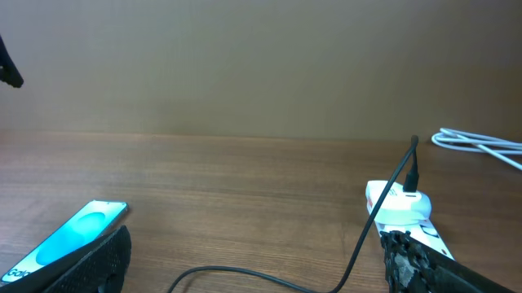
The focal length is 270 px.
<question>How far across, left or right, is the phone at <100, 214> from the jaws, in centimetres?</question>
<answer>Left 23.4 cm</answer>
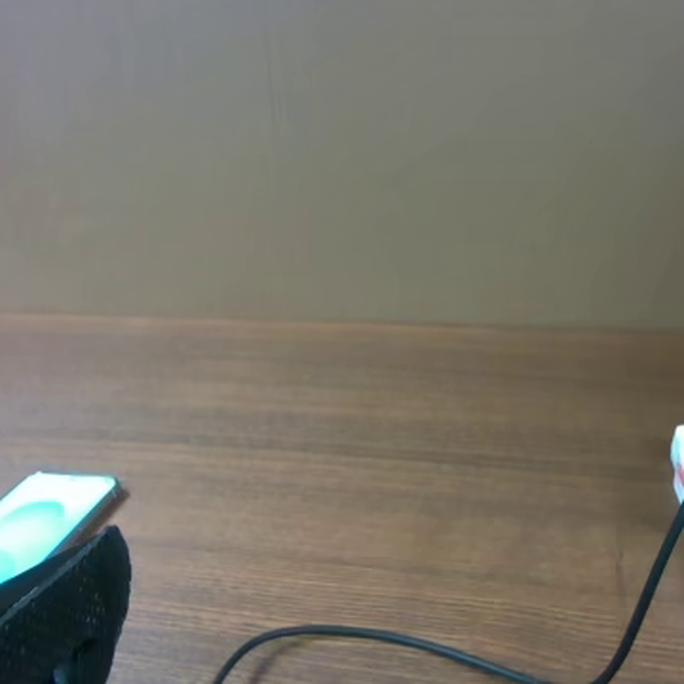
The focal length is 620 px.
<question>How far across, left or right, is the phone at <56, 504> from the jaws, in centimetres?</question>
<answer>Left 23.7 cm</answer>
